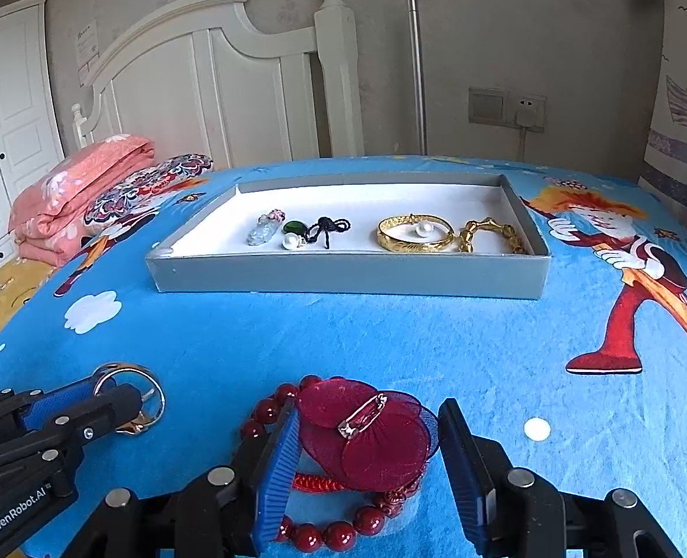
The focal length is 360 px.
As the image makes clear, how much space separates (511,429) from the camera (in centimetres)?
13.6

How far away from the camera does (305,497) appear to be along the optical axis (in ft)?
0.40

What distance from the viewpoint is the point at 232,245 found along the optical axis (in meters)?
0.32

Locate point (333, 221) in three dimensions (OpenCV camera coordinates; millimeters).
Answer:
(-10, -54, 332)

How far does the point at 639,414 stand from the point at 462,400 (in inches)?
3.82

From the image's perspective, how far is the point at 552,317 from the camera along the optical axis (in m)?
0.19

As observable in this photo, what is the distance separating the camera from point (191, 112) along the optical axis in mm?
1025

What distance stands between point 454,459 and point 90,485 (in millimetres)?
181

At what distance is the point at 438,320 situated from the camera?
0.674 ft

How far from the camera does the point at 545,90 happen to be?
2.043ft

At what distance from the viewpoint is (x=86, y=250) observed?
1.371ft

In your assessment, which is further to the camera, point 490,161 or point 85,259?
point 490,161

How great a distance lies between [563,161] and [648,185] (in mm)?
289

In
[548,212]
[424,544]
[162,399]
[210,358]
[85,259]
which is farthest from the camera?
[85,259]

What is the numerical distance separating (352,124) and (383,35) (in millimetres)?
248

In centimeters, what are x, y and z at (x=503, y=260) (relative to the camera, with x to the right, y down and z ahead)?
(9.4, -1.3, 19.6)

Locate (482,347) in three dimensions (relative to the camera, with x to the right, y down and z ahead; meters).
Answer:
(0.075, 0.036, 0.181)

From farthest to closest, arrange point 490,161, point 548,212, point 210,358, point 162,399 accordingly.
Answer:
point 490,161
point 548,212
point 210,358
point 162,399

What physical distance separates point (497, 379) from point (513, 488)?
4.27 inches

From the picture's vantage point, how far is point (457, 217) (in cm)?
31.3

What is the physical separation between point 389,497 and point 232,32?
1116 mm

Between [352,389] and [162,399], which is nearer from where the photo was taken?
[352,389]
